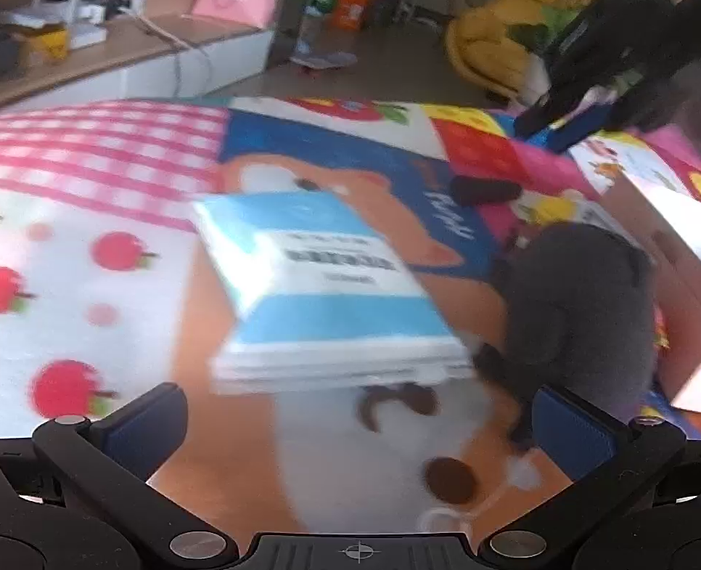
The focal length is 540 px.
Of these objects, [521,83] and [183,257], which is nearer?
[183,257]

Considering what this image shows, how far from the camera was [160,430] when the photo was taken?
117mm

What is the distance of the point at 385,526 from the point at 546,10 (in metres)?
1.398

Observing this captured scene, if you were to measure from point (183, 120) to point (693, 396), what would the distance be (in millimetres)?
385

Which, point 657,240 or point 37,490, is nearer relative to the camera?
point 37,490

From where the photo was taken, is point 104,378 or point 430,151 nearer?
point 104,378

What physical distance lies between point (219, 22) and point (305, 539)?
227.4 cm

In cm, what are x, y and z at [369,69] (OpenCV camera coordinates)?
(10.8, -122.6, 292.9)

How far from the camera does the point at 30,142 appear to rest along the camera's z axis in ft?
0.967

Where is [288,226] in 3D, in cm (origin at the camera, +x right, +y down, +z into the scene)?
(-2.5, -2.4, 21.9)

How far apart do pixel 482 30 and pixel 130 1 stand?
4.272ft

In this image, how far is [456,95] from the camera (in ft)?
9.327

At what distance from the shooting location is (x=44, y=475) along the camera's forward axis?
82 millimetres

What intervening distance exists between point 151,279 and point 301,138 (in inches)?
8.67

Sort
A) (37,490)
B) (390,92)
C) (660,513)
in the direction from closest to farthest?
(660,513), (37,490), (390,92)

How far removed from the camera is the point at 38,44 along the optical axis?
3.535ft

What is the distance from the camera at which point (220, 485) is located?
165 mm

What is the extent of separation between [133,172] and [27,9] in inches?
50.41

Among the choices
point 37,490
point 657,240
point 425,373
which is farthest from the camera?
point 657,240

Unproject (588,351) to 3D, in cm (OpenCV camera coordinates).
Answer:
(8.8, 2.5, 18.7)

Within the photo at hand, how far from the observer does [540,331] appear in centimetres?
19.2

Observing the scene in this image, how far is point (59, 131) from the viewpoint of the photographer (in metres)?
0.320

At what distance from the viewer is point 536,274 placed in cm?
20.2
